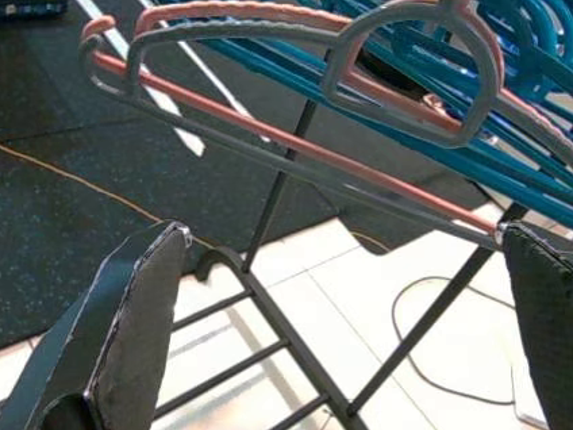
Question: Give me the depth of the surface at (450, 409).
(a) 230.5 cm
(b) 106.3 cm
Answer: b

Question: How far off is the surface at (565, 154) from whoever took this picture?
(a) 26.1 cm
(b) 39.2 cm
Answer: a

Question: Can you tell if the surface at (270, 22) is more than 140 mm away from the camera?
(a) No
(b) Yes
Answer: b

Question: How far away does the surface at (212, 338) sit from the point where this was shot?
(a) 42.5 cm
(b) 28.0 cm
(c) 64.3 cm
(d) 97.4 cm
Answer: d

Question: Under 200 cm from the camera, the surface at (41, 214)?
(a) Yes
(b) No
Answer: a

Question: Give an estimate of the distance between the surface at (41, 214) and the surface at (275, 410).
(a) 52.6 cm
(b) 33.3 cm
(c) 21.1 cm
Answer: a

